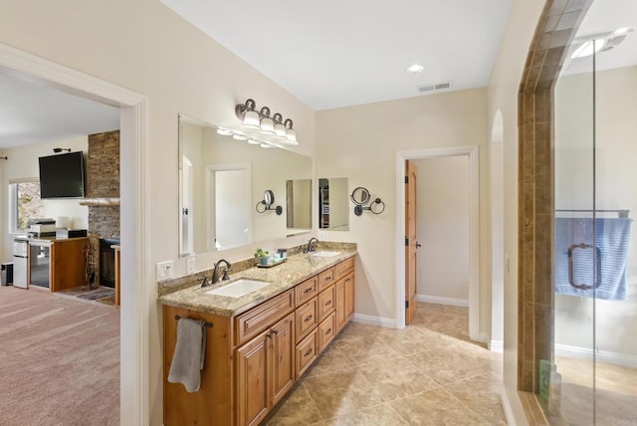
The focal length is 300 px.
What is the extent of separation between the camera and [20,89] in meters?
3.19

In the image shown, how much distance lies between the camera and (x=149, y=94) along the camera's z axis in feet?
5.96

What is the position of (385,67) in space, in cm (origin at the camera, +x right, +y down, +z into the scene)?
(63, -137, 281)

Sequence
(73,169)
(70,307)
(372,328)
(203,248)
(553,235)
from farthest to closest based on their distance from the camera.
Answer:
(73,169) > (70,307) > (372,328) > (203,248) > (553,235)

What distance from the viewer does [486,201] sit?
3.19m

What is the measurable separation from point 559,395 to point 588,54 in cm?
189

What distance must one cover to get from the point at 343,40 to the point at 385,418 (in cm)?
280

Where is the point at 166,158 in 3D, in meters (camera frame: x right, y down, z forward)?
(-0.98, -0.35, 1.93)

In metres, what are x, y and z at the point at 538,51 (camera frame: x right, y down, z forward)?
(1.07, -0.79, 1.46)

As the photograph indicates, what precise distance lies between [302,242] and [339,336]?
3.81 ft

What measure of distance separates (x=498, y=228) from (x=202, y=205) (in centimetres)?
284

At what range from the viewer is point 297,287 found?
92.0 inches

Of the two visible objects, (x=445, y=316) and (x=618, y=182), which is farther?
(x=445, y=316)

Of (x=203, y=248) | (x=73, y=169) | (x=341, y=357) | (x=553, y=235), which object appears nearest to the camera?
(x=553, y=235)

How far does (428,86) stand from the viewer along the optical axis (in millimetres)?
3217

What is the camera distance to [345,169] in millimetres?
3844

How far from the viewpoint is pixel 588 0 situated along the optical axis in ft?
3.78

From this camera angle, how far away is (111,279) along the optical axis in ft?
16.9

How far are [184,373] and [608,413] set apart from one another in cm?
227

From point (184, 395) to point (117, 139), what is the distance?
4.69 metres

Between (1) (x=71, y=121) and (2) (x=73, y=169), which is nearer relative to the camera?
(1) (x=71, y=121)

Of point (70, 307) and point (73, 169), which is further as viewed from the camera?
point (73, 169)

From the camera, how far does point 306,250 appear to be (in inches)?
145
